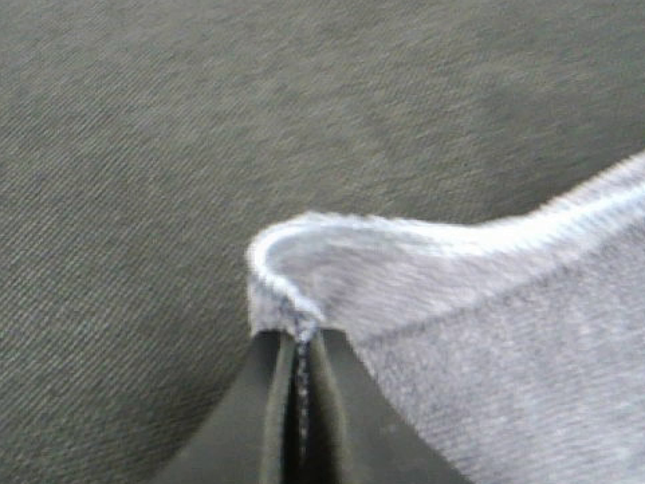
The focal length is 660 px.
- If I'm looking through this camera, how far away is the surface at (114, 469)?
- Its depth is about 5.7 in.
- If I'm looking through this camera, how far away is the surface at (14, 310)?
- Its depth is about 6.6 in.
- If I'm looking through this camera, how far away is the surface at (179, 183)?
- Its depth is about 7.7 in.
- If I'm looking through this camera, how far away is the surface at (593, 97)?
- Its depth is about 8.7 in.
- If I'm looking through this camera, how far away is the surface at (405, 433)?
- Its depth is about 3.3 in.
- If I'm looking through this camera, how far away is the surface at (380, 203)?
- Its depth is about 7.5 in.
